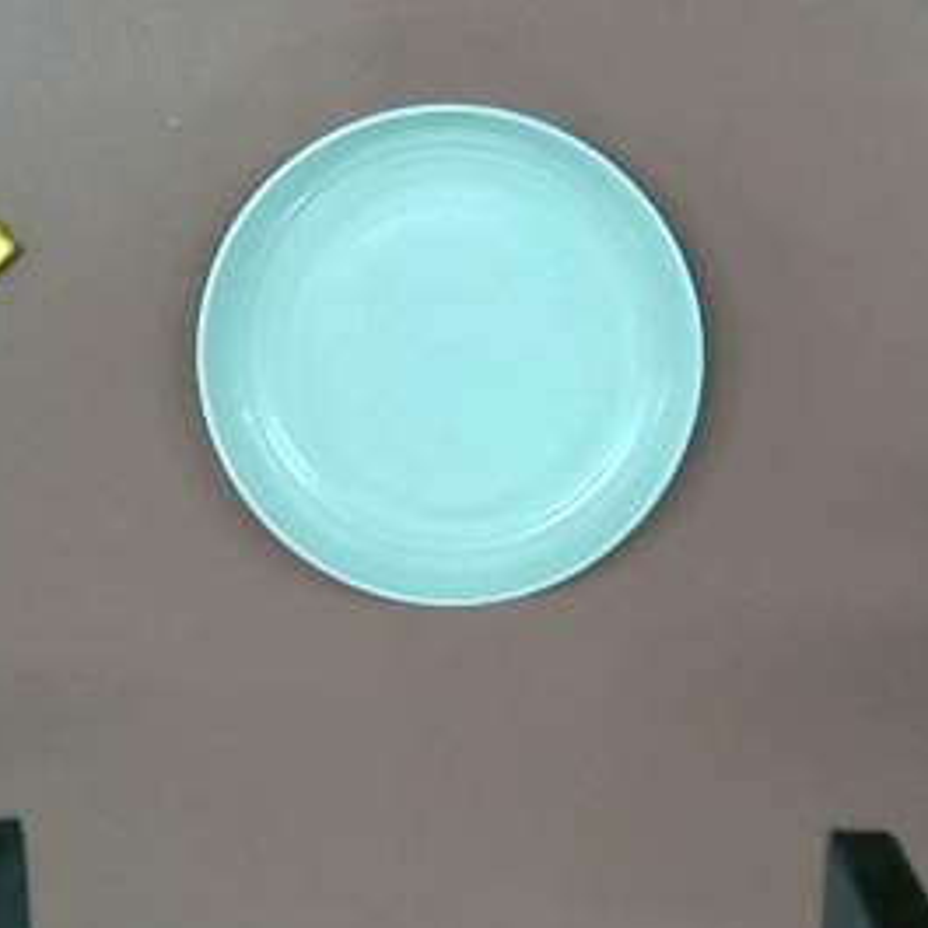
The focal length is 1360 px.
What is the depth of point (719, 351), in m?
0.555
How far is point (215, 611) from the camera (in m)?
0.576
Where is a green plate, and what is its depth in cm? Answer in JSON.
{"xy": [453, 334], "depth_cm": 55.2}
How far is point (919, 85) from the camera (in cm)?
53.9
